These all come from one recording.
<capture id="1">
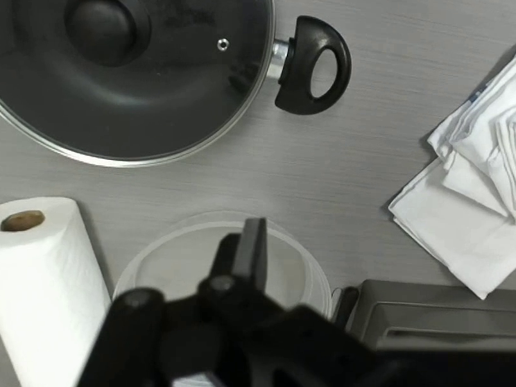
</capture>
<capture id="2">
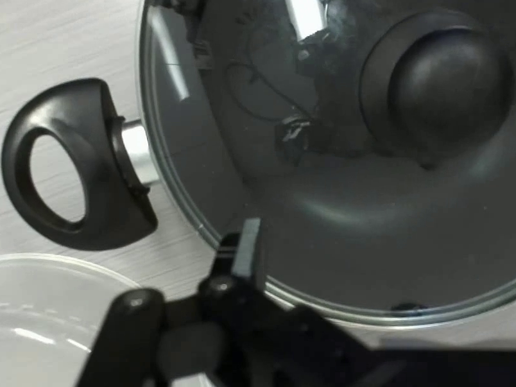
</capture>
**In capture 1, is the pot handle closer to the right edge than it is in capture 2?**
yes

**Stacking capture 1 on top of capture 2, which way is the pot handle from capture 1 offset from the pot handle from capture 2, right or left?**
right

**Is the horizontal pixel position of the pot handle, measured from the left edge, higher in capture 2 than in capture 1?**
no

